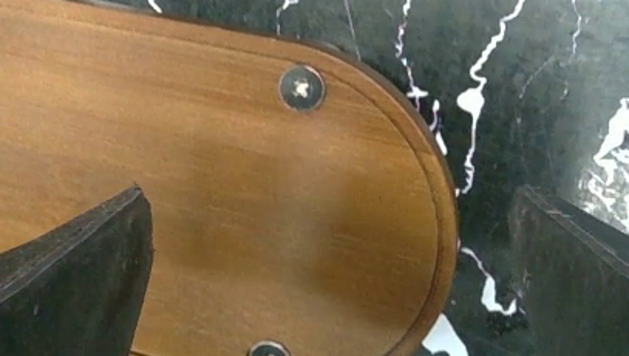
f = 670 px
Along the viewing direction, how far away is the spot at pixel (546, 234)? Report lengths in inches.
4.9 in

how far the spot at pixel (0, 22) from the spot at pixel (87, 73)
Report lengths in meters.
0.027 m

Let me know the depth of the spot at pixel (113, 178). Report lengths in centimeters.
18.3 cm

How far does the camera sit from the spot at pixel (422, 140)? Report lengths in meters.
0.160 m

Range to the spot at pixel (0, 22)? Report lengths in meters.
0.176 m

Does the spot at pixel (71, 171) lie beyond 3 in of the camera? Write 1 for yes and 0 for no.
1

